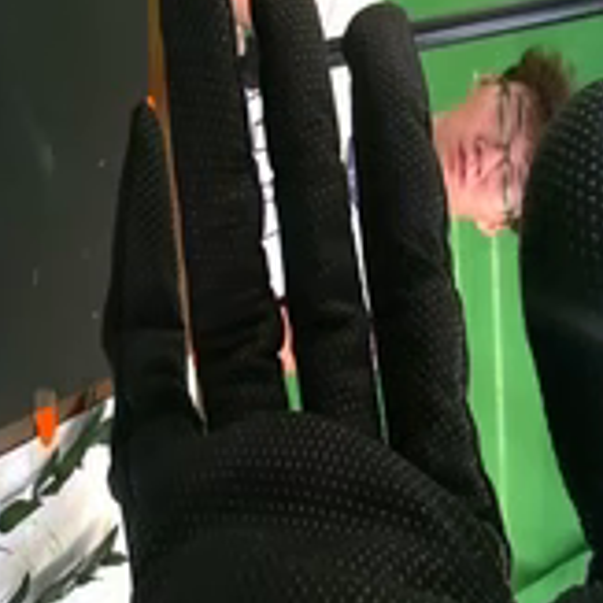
Comparing how far the spot at pixel (24, 57) and the spot at pixel (556, 575) are from the camera, the nearer is the spot at pixel (24, 57).
Comparing how far the spot at pixel (86, 105) and the spot at pixel (46, 560) are from the camera, the nearer is the spot at pixel (46, 560).
Comparing how far the spot at pixel (83, 323) and the leafy sprig located at (12, 516) are from the camera, the nearer is the leafy sprig located at (12, 516).
In camera coordinates, the spot at pixel (38, 90) has a depth of 23.1 cm.
The estimated distance from the spot at pixel (86, 438) to the leafy sprig located at (12, 516) is 5.6 cm.
Looking through the camera, the spot at pixel (86, 438) is about 26.3 cm away.
The vector from the spot at pixel (83, 323) to the spot at pixel (24, 57) has a length of 9.4 cm.
